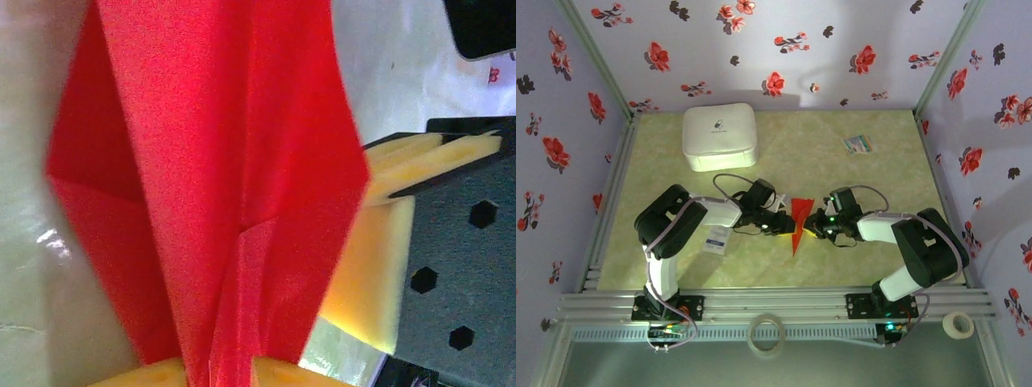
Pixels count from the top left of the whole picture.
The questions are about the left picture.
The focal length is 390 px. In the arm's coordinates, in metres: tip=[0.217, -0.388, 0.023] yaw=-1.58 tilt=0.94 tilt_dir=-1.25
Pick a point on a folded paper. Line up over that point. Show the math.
Folded paper: at (217, 169)
Going straight down, the gripper lands at: (221, 350)
Error right in the image ≈ -0.005 m
Error up in the image ≈ 0.044 m
Image right, in the arm's axes = (cos(yaw), sin(yaw)) = (cos(-1.58), sin(-1.58)) = (-0.009, -1.000)
Image up, in the arm's axes = (-sin(yaw), cos(yaw)) = (1.000, -0.009)
Move = error right × image right + error up × image up = -0.005 × (-0.009, -1.000) + 0.044 × (1.000, -0.009) = (0.044, 0.005) m
Target = tip + move = (0.217, -0.388) + (0.044, 0.005) = (0.261, -0.383) m
Length of the move = √(0.044² + 0.005²) = 0.044 m
Lined up before the move (within 0.02 m)? 0.044 ≥ 0.02, so no
